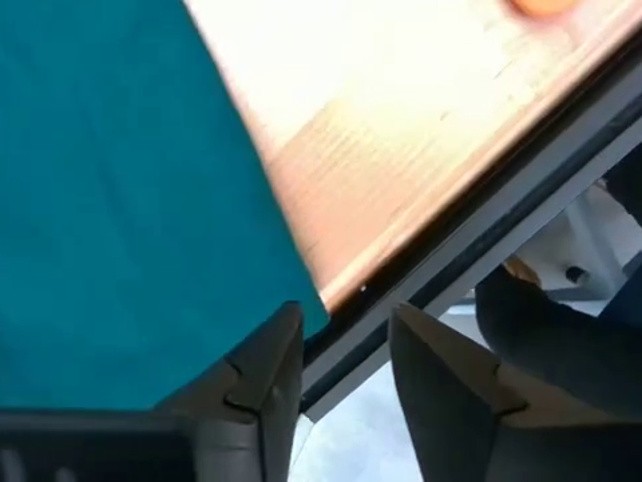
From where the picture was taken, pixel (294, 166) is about 13.3 centimetres away.
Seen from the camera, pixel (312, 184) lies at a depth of 13.5 centimetres.
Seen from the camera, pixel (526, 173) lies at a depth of 13.8 centimetres.
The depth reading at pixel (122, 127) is 11.9 centimetres.
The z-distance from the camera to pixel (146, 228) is 12.8 centimetres.
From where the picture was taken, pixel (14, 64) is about 11.1 centimetres away.
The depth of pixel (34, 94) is 11.4 centimetres.
